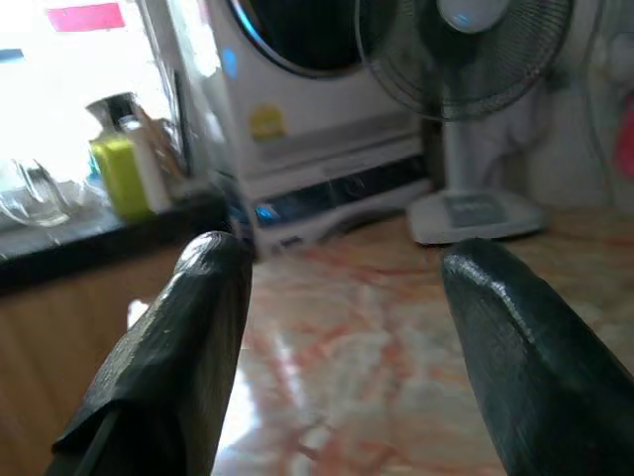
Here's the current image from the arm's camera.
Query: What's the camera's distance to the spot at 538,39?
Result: approx. 0.664 meters
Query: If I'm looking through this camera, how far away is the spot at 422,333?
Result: approx. 0.501 meters
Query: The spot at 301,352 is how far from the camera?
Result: approx. 0.506 meters
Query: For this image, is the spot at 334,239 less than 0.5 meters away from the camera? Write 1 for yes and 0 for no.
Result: 0
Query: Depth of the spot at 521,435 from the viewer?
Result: approx. 0.067 meters
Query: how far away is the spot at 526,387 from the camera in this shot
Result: approx. 0.065 meters
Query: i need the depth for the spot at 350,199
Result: approx. 1.047 meters
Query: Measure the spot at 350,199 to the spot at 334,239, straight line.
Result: approx. 0.113 meters
